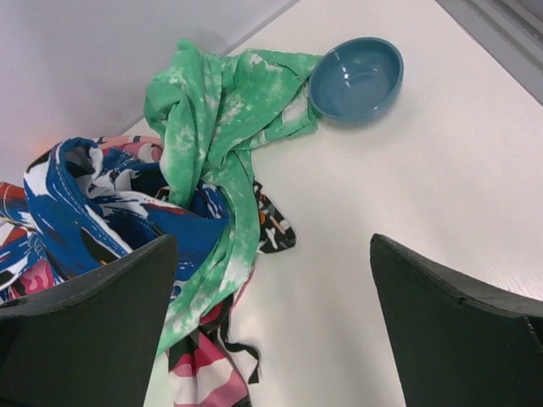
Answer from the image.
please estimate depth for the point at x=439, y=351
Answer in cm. It's about 8.7 centimetres away.
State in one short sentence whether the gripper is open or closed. The gripper is open.
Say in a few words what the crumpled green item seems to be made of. thin, soft fabric
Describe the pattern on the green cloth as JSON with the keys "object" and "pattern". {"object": "green cloth", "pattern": "mottled pale patches, like tie-dye"}
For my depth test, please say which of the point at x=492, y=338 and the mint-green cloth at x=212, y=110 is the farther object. The mint-green cloth at x=212, y=110 is the more distant one.
